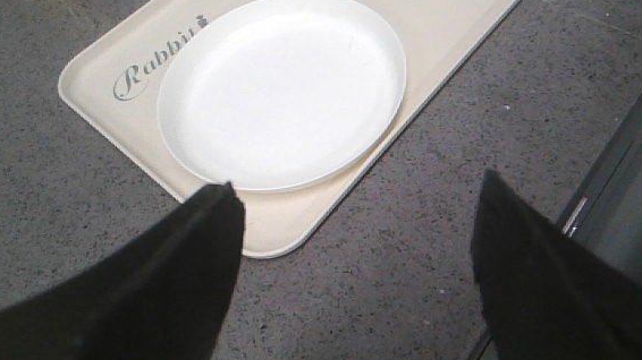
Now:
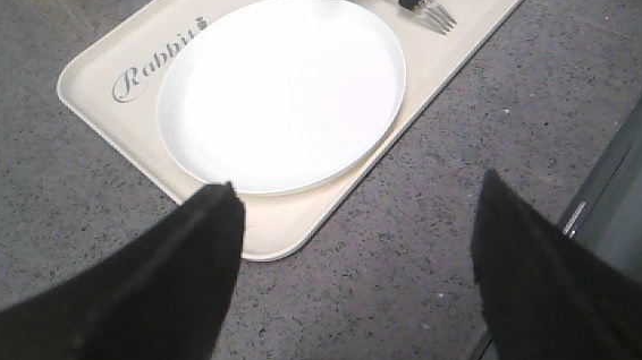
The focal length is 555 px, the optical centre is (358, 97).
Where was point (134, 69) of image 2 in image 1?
[135, 67]
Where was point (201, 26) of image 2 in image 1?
[201, 24]
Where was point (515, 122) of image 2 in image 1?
[516, 119]
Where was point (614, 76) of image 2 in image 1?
[615, 72]
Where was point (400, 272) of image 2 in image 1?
[401, 268]
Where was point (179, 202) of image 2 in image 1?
[181, 200]
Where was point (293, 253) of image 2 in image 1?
[293, 250]
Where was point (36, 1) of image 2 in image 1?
[37, 0]
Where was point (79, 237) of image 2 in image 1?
[81, 234]
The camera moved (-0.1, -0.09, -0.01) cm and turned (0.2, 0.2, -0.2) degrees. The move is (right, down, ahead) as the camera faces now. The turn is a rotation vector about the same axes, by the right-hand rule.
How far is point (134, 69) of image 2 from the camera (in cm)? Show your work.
In image 1: (135, 67)
Lens distortion: small
With the camera's turn undone = (135, 67) rotated by (-0.2, -0.2, 0.2) degrees = (133, 68)
Shift in x = 133 - 134 = -1 px, too small to triangulate
Depth ≈ 46.1 cm
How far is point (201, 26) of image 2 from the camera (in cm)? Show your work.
In image 1: (201, 24)
Lens distortion: small
With the camera's turn undone = (201, 24) rotated by (-0.2, -0.2, 0.2) degrees = (199, 25)
Shift in x = 199 - 201 = -2 px, too small to triangulate
Depth ≈ 48.3 cm
